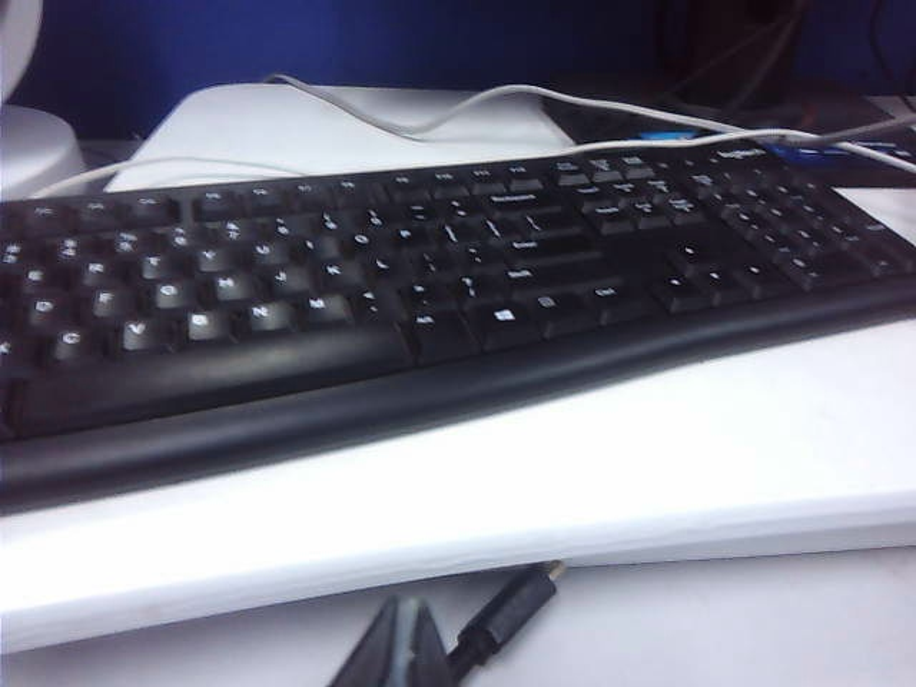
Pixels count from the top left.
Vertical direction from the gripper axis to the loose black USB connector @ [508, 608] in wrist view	down
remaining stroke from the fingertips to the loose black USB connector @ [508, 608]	64 millimeters
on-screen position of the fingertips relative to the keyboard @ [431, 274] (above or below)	below
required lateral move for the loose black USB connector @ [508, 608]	right
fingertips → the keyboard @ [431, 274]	163 millimeters
